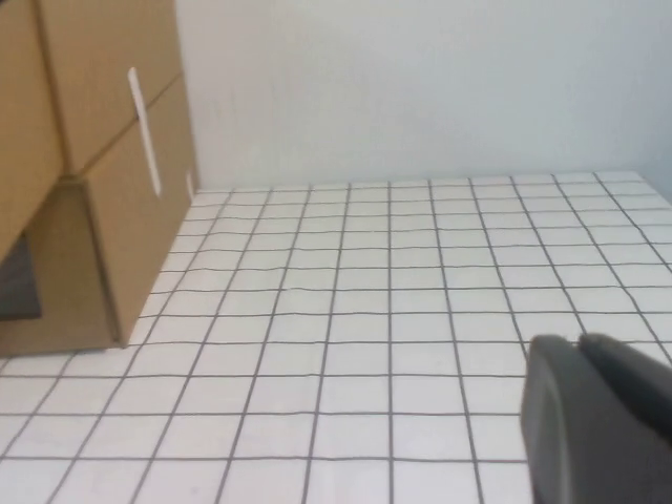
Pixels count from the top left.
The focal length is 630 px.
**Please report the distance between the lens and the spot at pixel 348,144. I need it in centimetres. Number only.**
73.5

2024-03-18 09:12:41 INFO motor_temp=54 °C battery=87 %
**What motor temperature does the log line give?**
54 °C

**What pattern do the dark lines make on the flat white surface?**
a grid of squares

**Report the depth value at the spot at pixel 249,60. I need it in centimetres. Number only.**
69.4

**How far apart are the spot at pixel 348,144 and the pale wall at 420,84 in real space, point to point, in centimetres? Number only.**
10.4

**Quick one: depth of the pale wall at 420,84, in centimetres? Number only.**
69.8

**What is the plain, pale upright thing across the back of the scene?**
a wall

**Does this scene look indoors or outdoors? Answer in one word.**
Indoors

